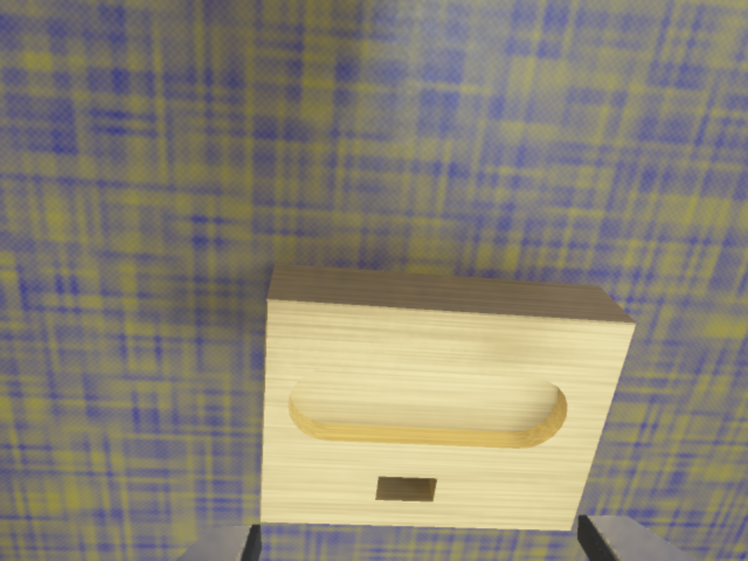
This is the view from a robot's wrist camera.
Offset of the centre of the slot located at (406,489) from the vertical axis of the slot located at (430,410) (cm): 3
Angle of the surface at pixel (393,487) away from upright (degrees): 0
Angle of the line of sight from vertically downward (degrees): 24
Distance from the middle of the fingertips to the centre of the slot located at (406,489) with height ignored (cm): 5
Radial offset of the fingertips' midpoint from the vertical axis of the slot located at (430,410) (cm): 2
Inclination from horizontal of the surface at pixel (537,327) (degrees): 0
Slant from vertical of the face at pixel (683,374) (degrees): 90
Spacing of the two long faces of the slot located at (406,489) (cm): 1
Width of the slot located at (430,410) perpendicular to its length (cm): 3
